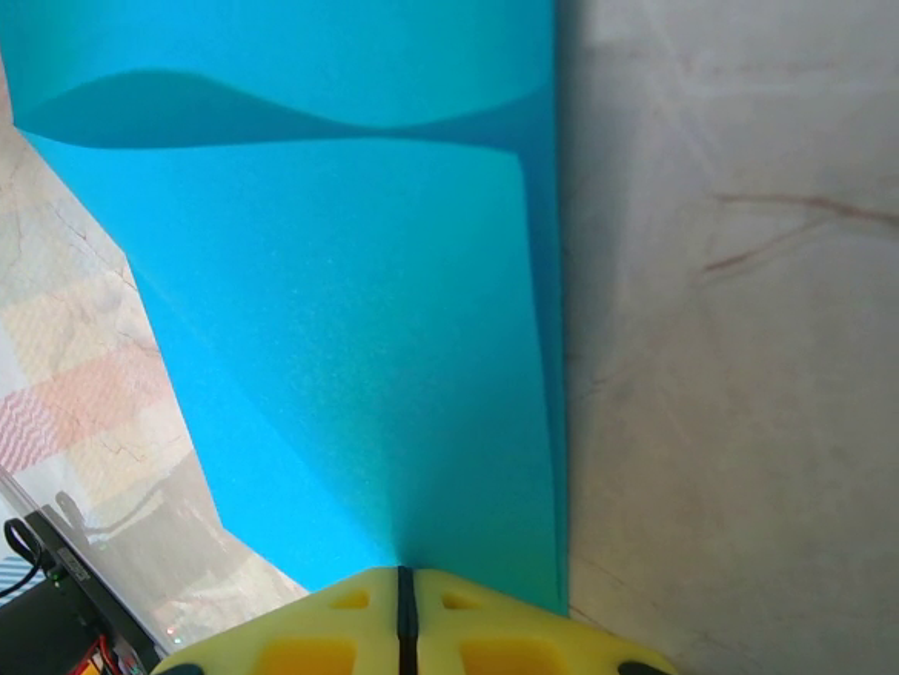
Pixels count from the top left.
(1) What translation of the gripper, in its own frame, lands the fingertips on the paper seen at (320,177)? Round it.
Solution: Left 1 cm / up 6 cm / forward 0 cm
